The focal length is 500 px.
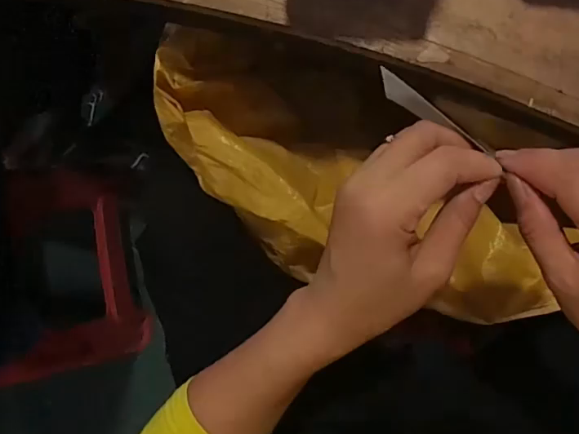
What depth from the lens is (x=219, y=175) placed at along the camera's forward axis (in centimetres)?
41.7

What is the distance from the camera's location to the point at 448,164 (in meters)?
0.20

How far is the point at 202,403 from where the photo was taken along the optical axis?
0.878ft

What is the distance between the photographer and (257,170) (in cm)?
41.1

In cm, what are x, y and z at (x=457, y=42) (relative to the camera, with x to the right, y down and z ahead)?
(10.2, -11.3, 29.3)

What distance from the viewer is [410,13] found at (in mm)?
295

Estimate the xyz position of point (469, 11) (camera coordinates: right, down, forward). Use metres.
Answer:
(0.110, -0.136, 0.291)

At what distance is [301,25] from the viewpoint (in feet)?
0.99

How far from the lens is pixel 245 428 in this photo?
0.26 meters

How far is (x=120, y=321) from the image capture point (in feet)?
2.80

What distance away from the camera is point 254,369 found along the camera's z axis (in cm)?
24.8
